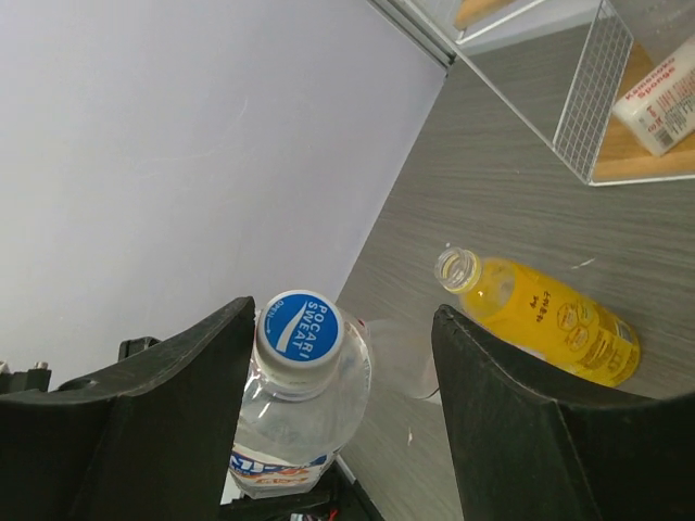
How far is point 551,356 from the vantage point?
32.6 cm

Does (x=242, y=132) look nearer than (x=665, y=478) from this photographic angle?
No

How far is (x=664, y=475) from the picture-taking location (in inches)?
1.74

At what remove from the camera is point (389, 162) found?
0.868 m

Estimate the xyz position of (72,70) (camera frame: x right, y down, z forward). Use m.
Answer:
(-0.402, -0.276, 0.611)

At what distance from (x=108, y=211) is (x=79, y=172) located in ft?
0.227

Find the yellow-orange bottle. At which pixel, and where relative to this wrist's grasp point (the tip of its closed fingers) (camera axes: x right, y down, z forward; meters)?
(542, 320), offset (0.141, 0.025, 0.153)

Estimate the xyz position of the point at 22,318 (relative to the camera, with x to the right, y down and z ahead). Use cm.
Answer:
(-51.1, 9.1, 65.7)

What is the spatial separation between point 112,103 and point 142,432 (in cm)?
71.0

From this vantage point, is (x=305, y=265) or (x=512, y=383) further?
(x=305, y=265)

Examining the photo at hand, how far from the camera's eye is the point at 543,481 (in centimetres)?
6.5

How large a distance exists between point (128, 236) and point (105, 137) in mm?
157

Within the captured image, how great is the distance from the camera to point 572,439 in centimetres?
5.5

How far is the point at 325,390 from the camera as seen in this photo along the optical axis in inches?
6.36

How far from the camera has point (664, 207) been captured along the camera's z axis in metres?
0.398

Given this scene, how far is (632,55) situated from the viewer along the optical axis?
48.0 cm

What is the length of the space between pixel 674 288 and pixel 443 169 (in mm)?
397
